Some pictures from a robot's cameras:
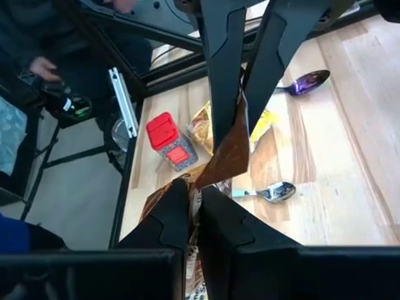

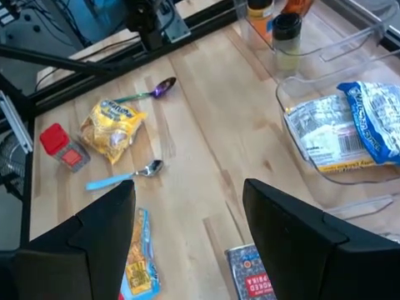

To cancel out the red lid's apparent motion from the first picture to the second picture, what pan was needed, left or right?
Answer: left
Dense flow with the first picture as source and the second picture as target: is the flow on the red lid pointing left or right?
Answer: left
